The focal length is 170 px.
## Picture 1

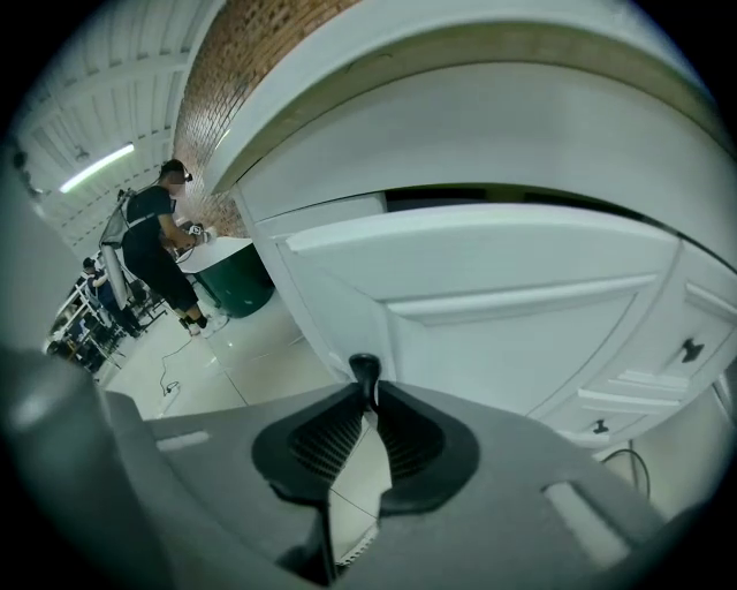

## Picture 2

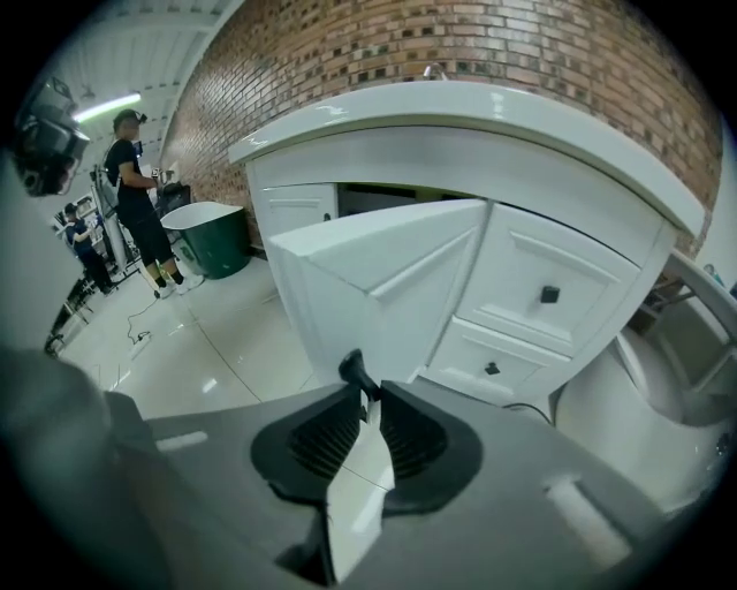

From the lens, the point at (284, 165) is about 13.2 in away.
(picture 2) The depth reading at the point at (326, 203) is 13.6 in.
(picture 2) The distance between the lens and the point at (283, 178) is 14.1 in.
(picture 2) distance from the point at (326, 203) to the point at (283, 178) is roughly 6.0 in
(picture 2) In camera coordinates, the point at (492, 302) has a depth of 10.9 in.
